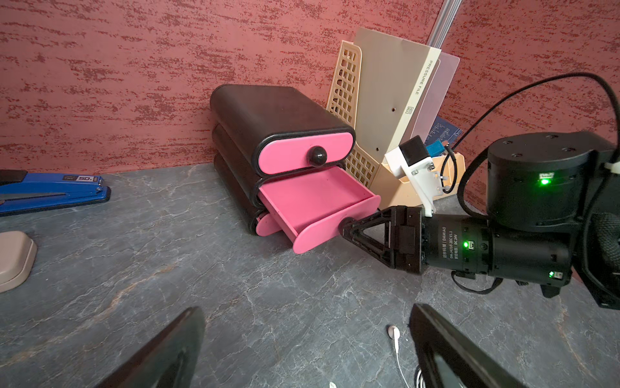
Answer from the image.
Where along the depth axis is the surface at <201, 291>, counting from the camera? Report lengths in m. Format: JSON
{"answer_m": 0.302}

Which one is closer to the lens, the surface at <248, 92> or the surface at <289, 150>, in this image? Format: JSON
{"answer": "surface at <289, 150>"}

Which one's further back, the surface at <135, 14> or the surface at <388, 249>? Format: JSON
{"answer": "surface at <135, 14>"}

Report the point-to-point distance between the surface at <248, 92> and the surface at <91, 297>. Report lengths in m. Format: JSON
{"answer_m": 0.350}

Can you tell how far the surface at <433, 167> is from the camera? Report lengths in m. Format: JSON
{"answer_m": 0.256}

Find out if the surface at <91, 297> is farther than 0.48 m from the camera
Format: JSON
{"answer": false}

